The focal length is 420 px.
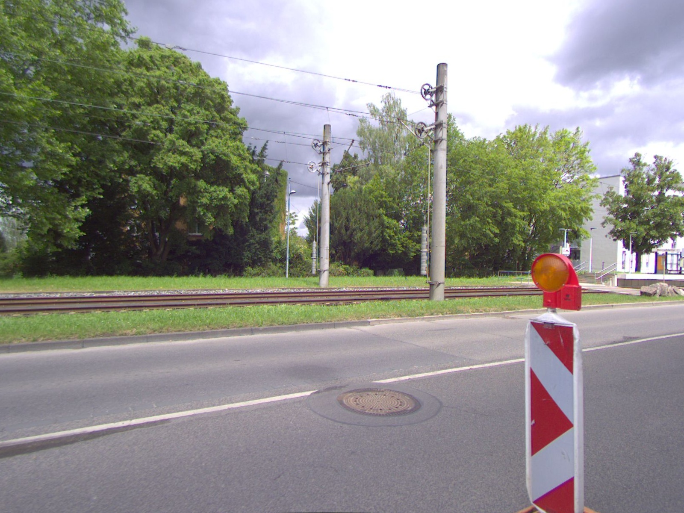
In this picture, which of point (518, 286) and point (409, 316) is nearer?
point (409, 316)

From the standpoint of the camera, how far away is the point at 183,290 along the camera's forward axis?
17.7 meters

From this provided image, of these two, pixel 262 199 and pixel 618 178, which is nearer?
pixel 262 199

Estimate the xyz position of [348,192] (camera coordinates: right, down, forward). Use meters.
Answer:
(0.62, -5.95, 40.61)

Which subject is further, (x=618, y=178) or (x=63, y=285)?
(x=618, y=178)

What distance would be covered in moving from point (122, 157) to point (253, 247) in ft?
38.8

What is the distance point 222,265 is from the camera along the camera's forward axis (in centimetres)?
3251

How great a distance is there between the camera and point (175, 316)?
8.35 meters

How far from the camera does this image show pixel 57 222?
20528 mm

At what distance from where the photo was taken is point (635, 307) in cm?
1532

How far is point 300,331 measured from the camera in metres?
8.73

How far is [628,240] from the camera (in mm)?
50100

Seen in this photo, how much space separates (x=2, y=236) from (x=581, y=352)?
68.5 m

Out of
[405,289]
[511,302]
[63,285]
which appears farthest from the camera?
[405,289]

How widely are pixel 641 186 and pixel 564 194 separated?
7511mm

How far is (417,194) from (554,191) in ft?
59.0

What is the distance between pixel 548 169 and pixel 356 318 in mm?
46097

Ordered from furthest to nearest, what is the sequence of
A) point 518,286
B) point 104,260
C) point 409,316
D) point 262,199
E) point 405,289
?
point 262,199 > point 104,260 > point 518,286 > point 405,289 > point 409,316

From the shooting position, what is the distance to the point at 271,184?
3405 centimetres

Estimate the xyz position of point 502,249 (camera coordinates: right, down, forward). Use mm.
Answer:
(18398, -734, 49095)

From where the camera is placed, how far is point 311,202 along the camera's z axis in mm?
40906

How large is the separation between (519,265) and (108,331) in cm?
5273

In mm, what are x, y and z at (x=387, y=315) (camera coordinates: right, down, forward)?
(1141, 1434, 10690)
